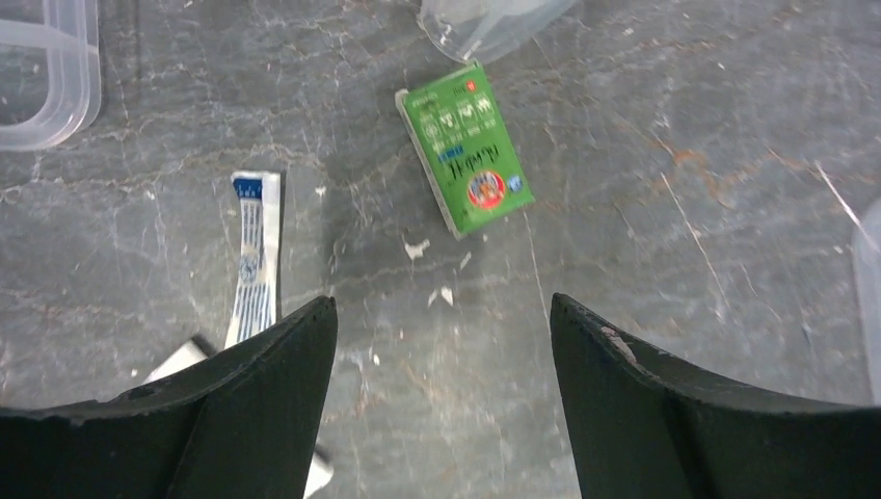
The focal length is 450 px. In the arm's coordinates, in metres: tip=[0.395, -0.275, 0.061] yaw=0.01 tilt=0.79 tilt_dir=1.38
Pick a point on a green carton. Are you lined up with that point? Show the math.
Green carton: pixel (451, 114)
Going straight down, the gripper lands at: (420, 282)
Gap right in the picture ≈ 0.010 m
Gap up in the picture ≈ 0.068 m
Picture right, in the arm's axes = (cos(yaw), sin(yaw)) = (cos(0.01), sin(0.01)) = (1.000, 0.010)
Picture up, in the arm's axes = (-sin(yaw), cos(yaw)) = (-0.010, 1.000)
Move = gap right · picture right + gap up · picture up = 0.010 · (1.000, 0.010) + 0.068 · (-0.010, 1.000) = (0.009, 0.068) m
Goal = tip + move = (0.395, -0.275) + (0.009, 0.068) = (0.404, -0.207) m
Distance to move = √(0.009² + 0.068²) = 0.069 m
Lined up (within 0.02 m)? 0.069 ≥ 0.02, so no
